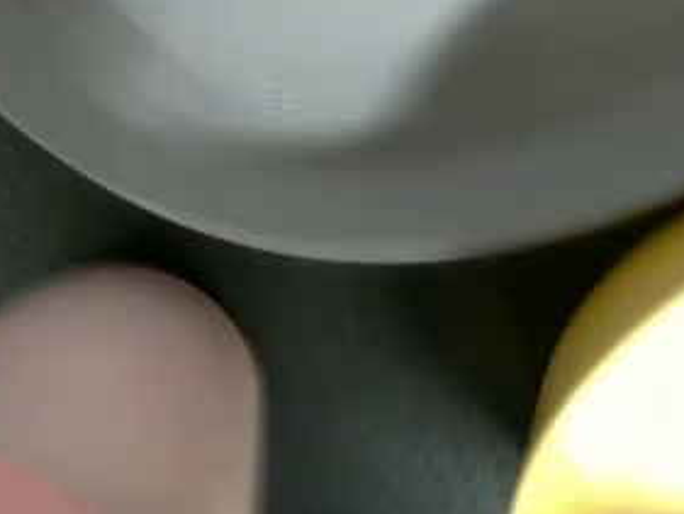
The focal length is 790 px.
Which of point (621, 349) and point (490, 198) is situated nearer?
point (621, 349)

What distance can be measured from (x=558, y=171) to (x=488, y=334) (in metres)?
0.039

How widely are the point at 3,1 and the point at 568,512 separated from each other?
0.488 feet

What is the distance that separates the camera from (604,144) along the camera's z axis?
0.467 ft

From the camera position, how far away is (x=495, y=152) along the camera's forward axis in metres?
0.147

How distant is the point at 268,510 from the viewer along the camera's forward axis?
0.186 m

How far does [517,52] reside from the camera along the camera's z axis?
0.146 m

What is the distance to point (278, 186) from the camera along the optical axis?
15.0 centimetres

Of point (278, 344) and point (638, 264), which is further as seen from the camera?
point (278, 344)

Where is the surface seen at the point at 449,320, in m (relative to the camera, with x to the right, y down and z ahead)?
(0.021, 0.013, 0.166)

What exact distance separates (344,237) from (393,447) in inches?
2.22

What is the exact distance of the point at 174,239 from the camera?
0.164 meters

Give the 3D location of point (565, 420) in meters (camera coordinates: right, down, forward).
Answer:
(0.032, 0.024, 0.121)

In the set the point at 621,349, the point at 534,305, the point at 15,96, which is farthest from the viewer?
the point at 534,305

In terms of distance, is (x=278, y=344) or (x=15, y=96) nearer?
(x=15, y=96)

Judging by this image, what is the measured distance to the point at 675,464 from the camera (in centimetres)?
17.2

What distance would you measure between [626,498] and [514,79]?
0.091 meters

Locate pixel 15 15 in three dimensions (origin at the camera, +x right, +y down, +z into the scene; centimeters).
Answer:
(-6.0, -4.5, 14.1)

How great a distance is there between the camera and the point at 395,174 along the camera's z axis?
0.150 meters

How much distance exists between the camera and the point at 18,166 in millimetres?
161

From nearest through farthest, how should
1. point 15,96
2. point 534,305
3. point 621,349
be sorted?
1. point 621,349
2. point 15,96
3. point 534,305

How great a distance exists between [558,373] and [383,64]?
63mm

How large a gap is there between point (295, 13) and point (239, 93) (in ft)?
0.058
